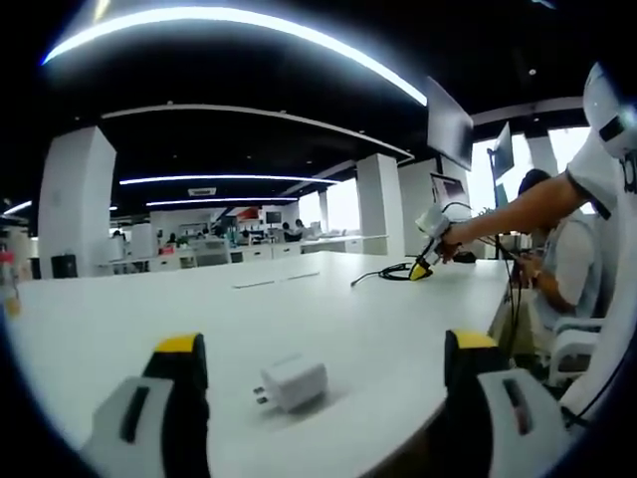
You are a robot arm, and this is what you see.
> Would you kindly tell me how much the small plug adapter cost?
I'm afraid I can't tell its price from the photo.
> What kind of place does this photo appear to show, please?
An open-plan office.
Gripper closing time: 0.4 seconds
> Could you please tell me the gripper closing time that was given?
0.4 seconds.
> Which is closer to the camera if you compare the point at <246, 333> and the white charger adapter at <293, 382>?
The white charger adapter at <293, 382>
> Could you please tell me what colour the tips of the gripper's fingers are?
The tips of the gripper's fingers are yellow.
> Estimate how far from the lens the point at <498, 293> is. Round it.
31 centimeters
